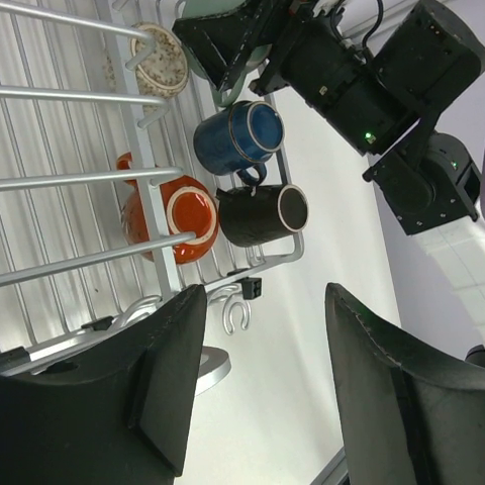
Q1. The dark blue cup at x=239, y=138 closer than 400 mm to the fingertips?
[A] Yes
[B] No
A1. A

Q2. how far is the hand from the dish rack at x=19, y=65 at the finger tips
[A] 1176 mm
[B] 182 mm
[C] 339 mm
[D] 631 mm
A2. C

